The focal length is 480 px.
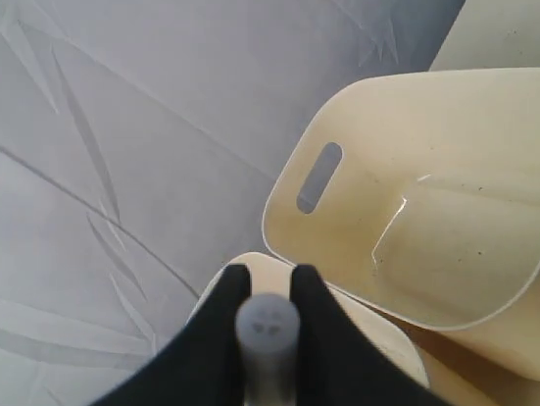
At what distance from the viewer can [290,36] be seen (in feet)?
2.039

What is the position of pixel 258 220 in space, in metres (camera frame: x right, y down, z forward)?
(-0.016, 0.023, 0.662)

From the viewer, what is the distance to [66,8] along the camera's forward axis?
1.542ft

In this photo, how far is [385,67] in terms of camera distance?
72.6 cm

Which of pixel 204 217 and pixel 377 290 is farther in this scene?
pixel 204 217

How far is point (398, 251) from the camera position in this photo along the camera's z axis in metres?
0.493

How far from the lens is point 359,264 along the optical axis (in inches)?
19.55

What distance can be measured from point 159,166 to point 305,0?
0.290m

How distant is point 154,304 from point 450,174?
14.88 inches

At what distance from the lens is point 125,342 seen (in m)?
0.604

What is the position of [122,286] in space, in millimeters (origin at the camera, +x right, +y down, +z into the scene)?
(-174, 98, 578)

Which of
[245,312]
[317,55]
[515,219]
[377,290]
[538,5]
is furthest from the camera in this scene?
[317,55]

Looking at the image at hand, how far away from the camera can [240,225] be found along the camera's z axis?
2.124 ft

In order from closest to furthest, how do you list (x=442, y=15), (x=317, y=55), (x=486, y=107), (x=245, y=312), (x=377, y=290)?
1. (x=245, y=312)
2. (x=486, y=107)
3. (x=377, y=290)
4. (x=317, y=55)
5. (x=442, y=15)

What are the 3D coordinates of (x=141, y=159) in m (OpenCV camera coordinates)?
(-0.146, -0.050, 0.548)

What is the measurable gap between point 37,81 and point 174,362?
47.2cm

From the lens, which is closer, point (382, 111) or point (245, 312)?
point (245, 312)

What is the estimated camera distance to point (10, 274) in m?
0.508

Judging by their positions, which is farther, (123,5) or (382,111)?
(123,5)

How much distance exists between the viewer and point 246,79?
600 mm

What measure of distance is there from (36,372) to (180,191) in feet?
0.836

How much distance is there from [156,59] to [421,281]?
0.362m

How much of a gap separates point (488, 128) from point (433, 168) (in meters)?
0.111
